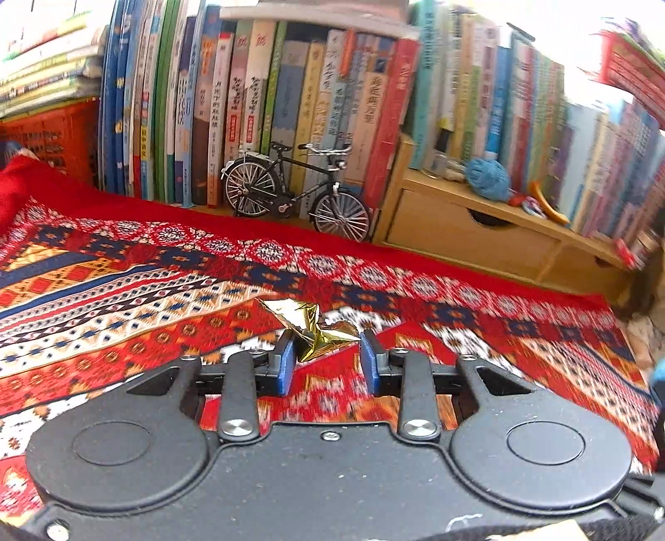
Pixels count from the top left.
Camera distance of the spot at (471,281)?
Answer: The depth is 327 millimetres.
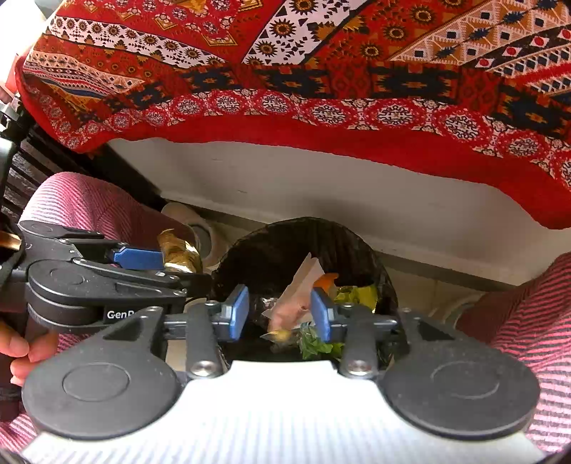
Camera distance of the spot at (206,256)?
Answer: The depth is 635 millimetres.
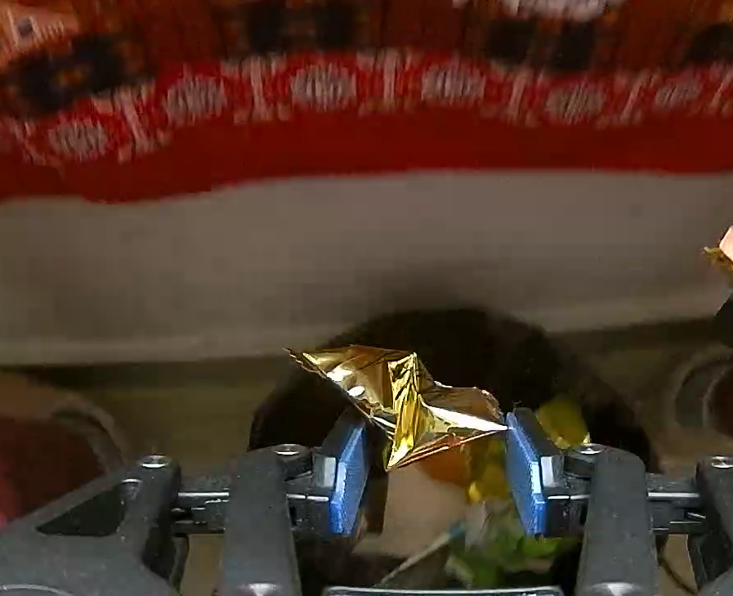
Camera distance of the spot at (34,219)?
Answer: The depth is 376 millimetres.
